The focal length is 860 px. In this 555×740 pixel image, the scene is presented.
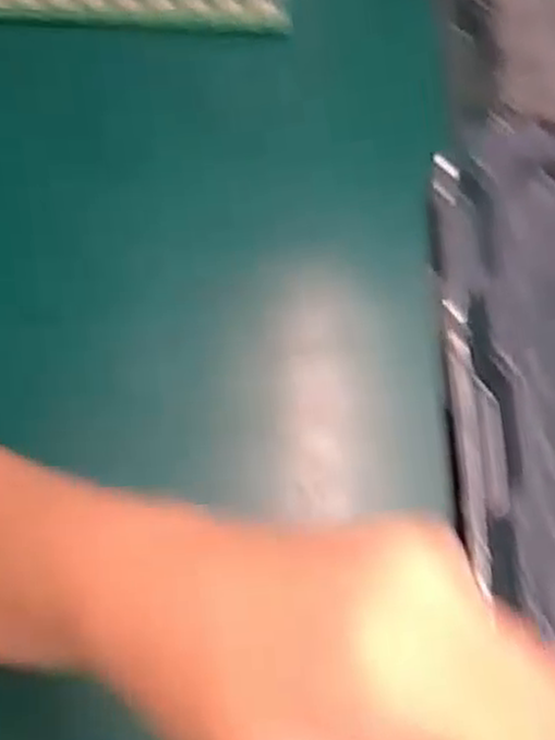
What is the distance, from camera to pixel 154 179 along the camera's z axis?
0.573 meters

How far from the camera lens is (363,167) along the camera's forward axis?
22.26 inches

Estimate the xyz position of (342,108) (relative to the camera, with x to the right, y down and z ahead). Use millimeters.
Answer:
(41, -166, 537)

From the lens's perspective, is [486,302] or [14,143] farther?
[14,143]

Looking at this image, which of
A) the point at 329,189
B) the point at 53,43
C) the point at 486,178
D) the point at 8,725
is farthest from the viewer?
the point at 329,189

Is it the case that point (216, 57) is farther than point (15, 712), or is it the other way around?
point (216, 57)

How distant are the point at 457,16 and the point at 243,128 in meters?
0.151

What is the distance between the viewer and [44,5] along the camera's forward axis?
53.3cm

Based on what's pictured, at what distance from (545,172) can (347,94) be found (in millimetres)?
148

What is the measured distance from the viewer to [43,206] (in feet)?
1.901

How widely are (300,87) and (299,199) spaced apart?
0.265ft

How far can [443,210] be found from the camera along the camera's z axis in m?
0.451

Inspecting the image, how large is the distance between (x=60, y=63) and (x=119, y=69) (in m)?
0.036

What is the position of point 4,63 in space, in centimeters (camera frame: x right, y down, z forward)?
(-16.7, -18.8, 52.2)

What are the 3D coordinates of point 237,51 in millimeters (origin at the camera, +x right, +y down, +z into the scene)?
(-26, -202, 537)

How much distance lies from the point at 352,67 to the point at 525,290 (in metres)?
0.209

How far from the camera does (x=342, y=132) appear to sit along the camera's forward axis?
1.800 feet

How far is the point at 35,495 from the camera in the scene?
10.37 inches

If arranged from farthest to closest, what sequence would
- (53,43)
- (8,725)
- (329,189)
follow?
(329,189), (53,43), (8,725)

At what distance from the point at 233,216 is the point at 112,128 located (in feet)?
0.338

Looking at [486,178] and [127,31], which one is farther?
[127,31]

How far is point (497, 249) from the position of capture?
1.339ft

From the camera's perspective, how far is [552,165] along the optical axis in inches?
17.58
